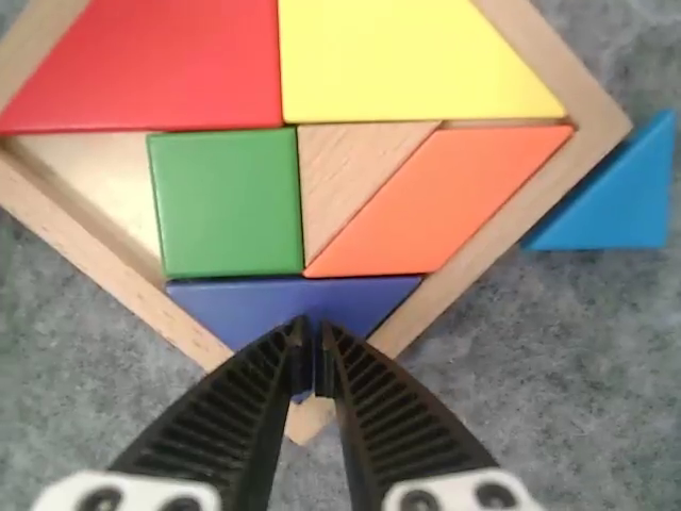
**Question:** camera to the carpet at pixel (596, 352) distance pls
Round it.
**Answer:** 0.14m

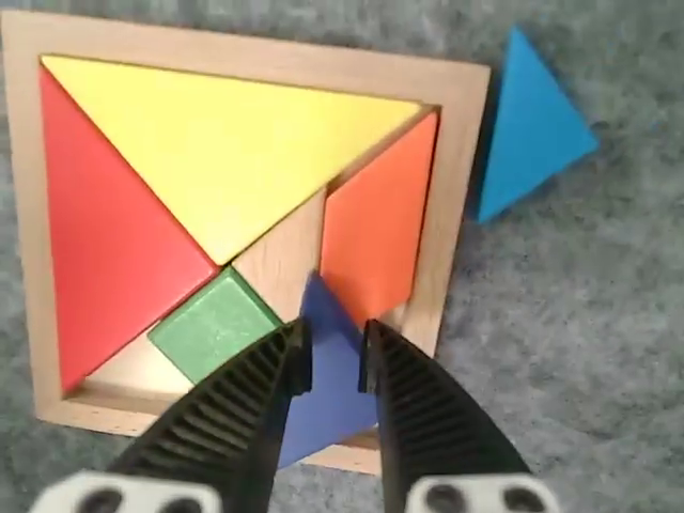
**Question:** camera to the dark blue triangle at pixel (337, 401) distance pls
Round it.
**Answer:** 0.13m

